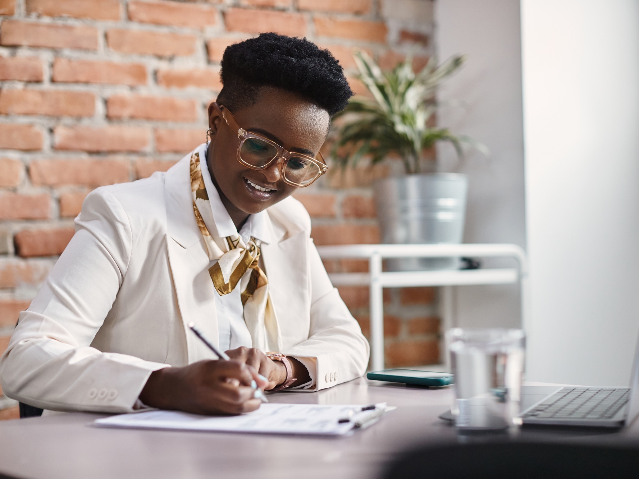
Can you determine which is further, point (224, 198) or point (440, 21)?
point (440, 21)

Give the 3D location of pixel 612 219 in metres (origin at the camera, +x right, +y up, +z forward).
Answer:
(1.07, 0.07, 2.27)

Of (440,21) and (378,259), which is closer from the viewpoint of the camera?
(378,259)

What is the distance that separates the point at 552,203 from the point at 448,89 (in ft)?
2.03

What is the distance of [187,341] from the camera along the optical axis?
120 cm

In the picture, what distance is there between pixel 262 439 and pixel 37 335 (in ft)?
1.60

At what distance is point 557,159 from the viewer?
2193mm

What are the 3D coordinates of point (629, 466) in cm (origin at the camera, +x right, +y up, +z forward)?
(13, -10, 27)

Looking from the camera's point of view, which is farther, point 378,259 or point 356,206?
point 356,206

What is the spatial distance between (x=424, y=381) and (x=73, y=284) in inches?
25.1

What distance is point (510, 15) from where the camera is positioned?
221cm

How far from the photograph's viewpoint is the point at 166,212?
4.14 feet

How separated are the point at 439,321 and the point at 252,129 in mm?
1481

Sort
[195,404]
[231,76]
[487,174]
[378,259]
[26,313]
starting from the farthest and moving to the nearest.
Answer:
[487,174], [378,259], [231,76], [26,313], [195,404]

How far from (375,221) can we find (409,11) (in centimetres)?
84

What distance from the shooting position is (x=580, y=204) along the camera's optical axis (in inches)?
87.7

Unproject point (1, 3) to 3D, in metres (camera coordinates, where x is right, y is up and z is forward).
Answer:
(-0.93, 0.69, 1.79)

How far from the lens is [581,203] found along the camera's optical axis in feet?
7.31

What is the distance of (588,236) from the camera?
2.24 metres

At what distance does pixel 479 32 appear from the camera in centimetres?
232

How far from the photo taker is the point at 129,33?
6.40 ft

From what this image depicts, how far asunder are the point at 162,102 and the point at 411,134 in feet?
2.74

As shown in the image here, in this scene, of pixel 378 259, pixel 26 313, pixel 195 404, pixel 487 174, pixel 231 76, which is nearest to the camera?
pixel 195 404
